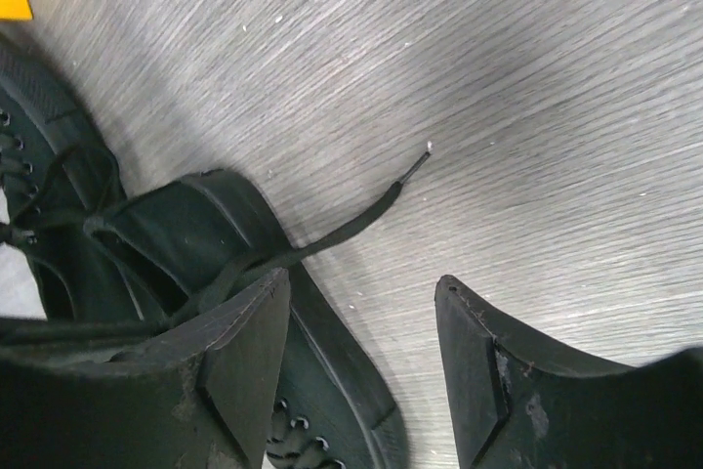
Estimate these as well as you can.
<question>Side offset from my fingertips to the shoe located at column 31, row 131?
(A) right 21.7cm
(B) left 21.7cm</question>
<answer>B</answer>
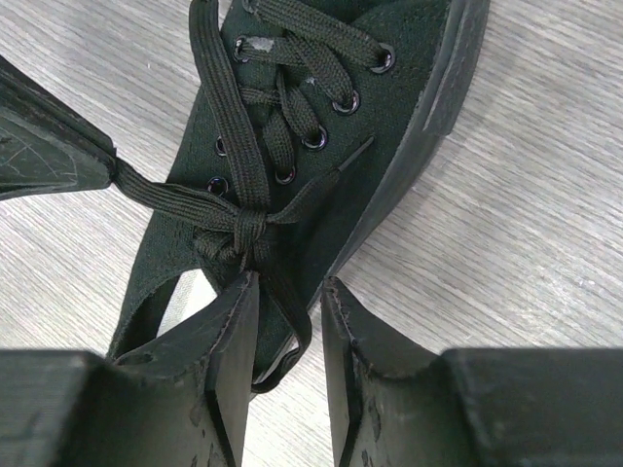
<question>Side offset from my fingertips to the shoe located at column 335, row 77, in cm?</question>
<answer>Right 1.5cm</answer>
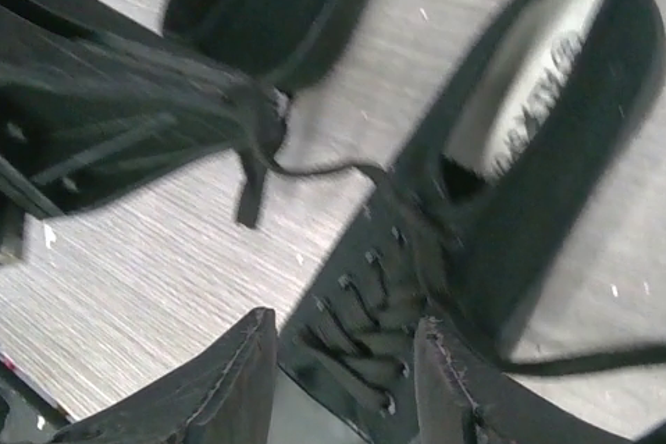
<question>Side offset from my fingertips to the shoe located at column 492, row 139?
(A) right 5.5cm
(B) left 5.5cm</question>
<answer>A</answer>
